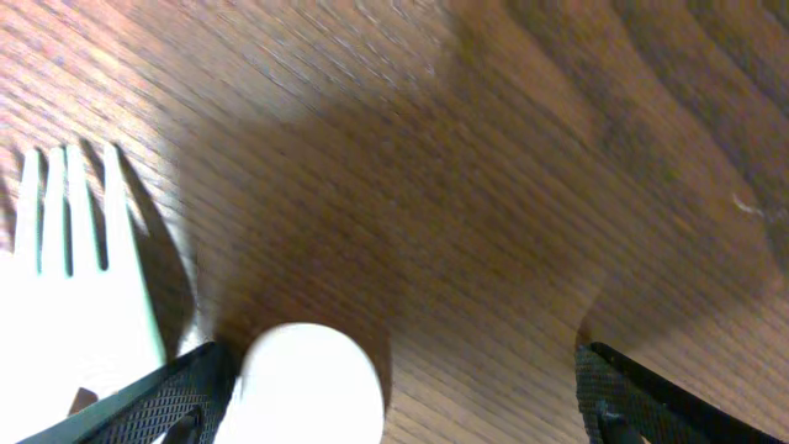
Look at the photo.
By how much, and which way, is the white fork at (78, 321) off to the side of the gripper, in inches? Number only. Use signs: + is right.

-2.5

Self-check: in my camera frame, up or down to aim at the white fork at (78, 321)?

up

